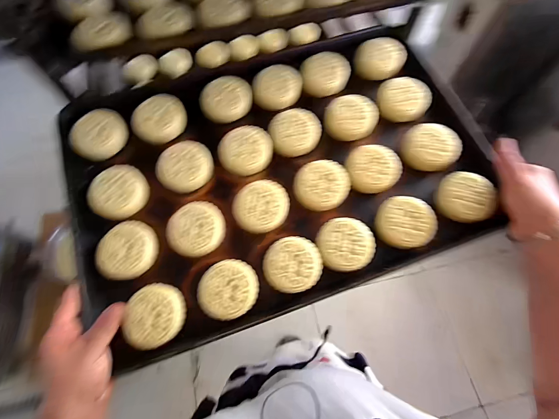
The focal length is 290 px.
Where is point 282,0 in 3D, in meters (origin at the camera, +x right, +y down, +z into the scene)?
(0.005, -0.325, 0.455)

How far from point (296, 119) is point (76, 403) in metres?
0.445

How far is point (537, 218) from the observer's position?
35.5 centimetres

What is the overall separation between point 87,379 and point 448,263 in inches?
58.72

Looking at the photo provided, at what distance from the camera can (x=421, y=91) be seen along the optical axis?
473mm

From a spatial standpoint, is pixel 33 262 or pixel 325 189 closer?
pixel 325 189

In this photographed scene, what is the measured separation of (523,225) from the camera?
367 millimetres

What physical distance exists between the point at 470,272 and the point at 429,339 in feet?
1.245

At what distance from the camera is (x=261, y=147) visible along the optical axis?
1.441 feet

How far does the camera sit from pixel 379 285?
1480mm

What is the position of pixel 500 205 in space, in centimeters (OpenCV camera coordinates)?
(29.8, -0.5, 39.3)

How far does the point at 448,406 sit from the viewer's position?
132.4 cm

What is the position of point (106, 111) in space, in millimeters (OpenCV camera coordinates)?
(-263, -149, 446)

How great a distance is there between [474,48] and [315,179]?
1445 mm

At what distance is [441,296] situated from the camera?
1.422 m

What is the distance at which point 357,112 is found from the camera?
46.0 cm

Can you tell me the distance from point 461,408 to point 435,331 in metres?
0.317

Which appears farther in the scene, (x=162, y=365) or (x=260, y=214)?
(x=162, y=365)

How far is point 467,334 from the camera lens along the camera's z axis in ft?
4.445

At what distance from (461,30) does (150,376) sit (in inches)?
84.76

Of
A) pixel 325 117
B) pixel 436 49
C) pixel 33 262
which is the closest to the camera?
pixel 325 117

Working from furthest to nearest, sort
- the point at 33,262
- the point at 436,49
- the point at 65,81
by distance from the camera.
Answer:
the point at 436,49 > the point at 33,262 > the point at 65,81

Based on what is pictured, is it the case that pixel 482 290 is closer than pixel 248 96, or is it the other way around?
pixel 248 96
